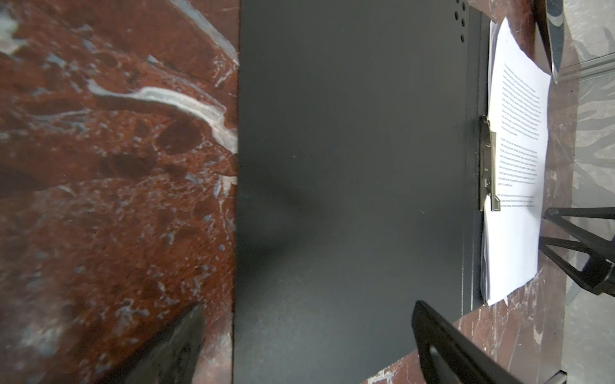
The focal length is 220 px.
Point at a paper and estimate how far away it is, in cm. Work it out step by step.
Location: (520, 83)
Endpoints: (510, 292), (521, 50)
Size in pixels = √((521 − 510)² + (292 − 50)²) = 242 px
True size ≈ 32.3 cm
Depth = focal length × true size ÷ size in pixels = 220 × 32.3 ÷ 242 = 29.4 cm
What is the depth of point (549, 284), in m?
0.427
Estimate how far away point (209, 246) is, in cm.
9.8
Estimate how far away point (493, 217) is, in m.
0.261
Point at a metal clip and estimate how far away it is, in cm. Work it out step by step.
Location: (487, 136)
Endpoints: (484, 116), (489, 194)
Size in pixels = √((489 − 484)² + (194 − 116)²) = 78 px
True size ≈ 8.4 cm
Depth = focal length × true size ÷ size in pixels = 220 × 8.4 ÷ 78 = 23.7 cm
